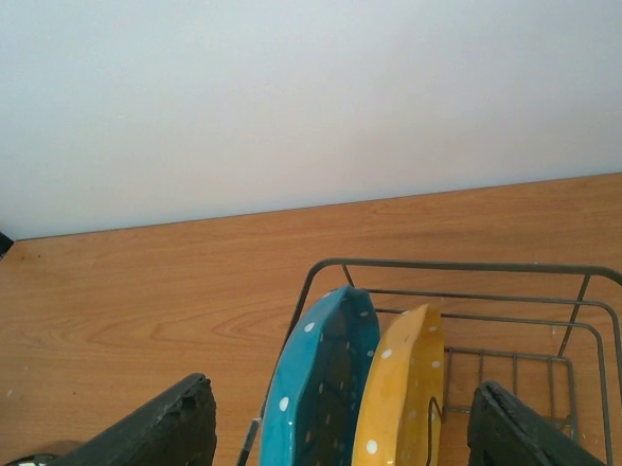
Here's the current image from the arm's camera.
Which side of the dish rack @ column 564, row 352 do I nudge, right or left, so it ends up closer to the middle of the image?
(a) right
(b) left
Answer: (a)
Splitting the photo down the middle, which half would be wrong to throw away if the part of the dish rack @ column 564, row 352 is needed, left or right?
(a) left
(b) right
Answer: (b)
